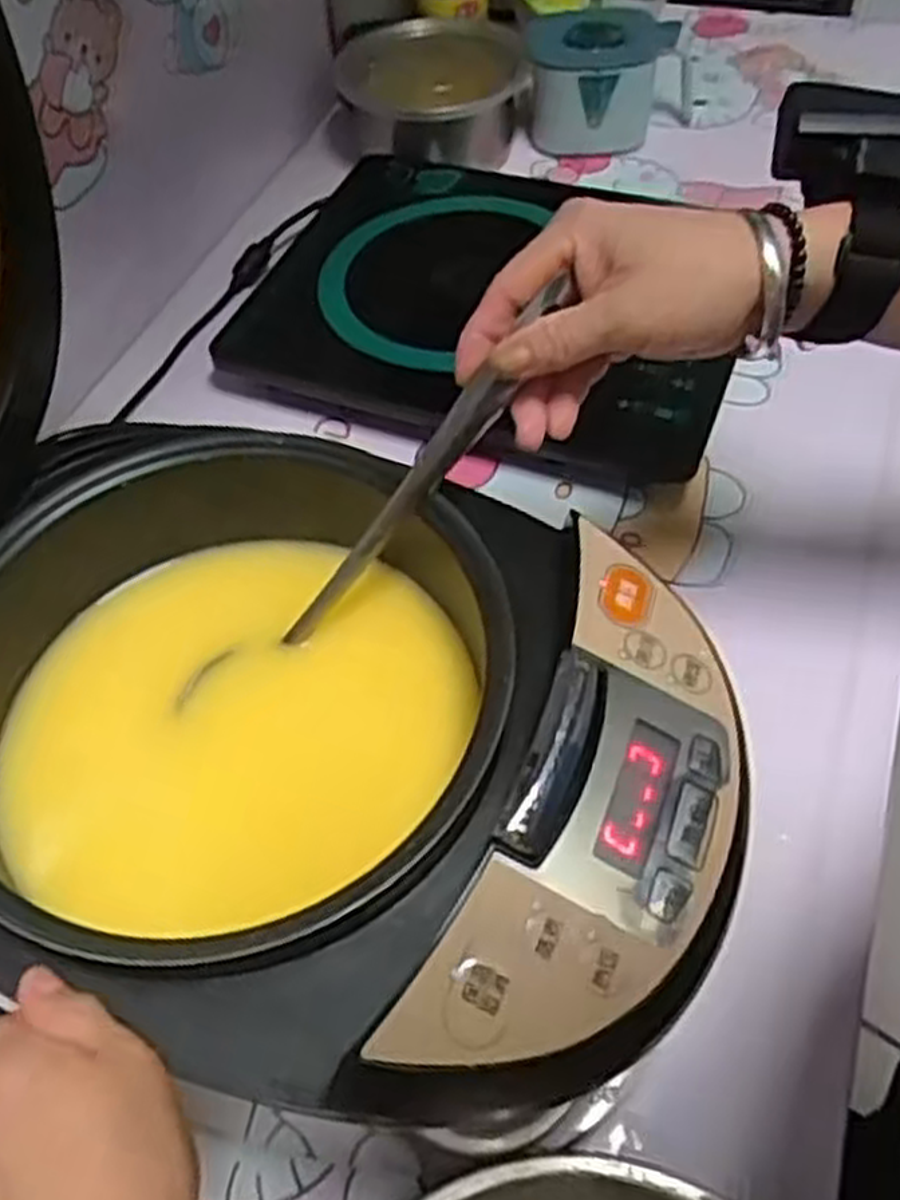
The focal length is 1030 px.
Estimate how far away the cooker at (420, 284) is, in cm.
75.7
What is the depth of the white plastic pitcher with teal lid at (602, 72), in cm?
90.9
